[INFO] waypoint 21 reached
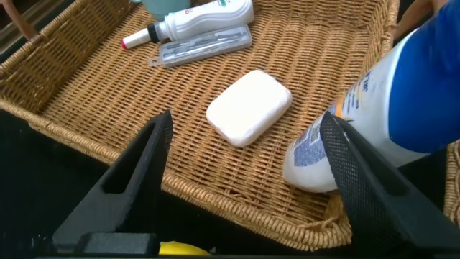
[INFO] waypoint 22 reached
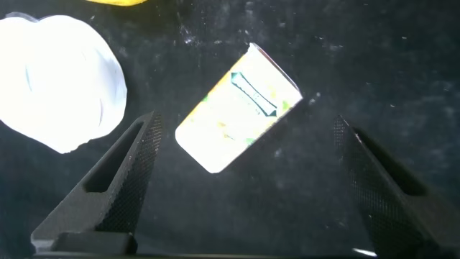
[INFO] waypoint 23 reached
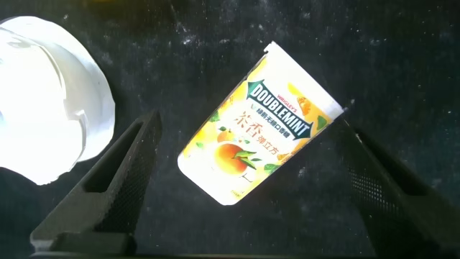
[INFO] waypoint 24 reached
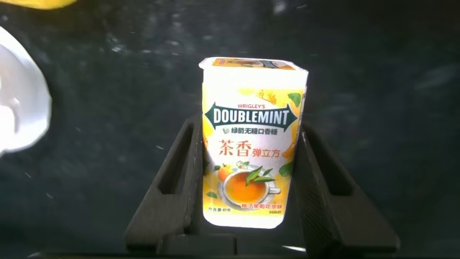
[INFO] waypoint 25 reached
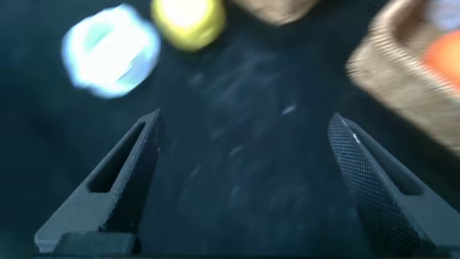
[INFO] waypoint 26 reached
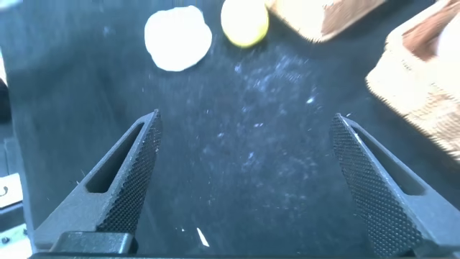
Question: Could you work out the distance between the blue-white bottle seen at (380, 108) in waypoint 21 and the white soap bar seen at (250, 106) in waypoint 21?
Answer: 6 inches.

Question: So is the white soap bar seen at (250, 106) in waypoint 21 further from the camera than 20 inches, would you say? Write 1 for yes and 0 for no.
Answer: 0

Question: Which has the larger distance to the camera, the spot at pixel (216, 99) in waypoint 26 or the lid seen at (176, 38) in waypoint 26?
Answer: The lid seen at (176, 38) in waypoint 26.

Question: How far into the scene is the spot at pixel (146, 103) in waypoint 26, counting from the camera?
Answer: 14 inches.

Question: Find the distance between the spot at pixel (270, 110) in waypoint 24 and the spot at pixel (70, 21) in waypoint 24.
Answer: 6 inches.

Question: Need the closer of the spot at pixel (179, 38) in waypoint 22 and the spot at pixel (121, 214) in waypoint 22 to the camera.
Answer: The spot at pixel (121, 214) in waypoint 22.

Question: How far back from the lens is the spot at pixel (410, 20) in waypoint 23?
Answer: 4 inches.

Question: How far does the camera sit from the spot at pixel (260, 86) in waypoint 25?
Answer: 11 inches.

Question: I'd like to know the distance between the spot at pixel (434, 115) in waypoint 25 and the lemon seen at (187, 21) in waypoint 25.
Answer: 10 inches.

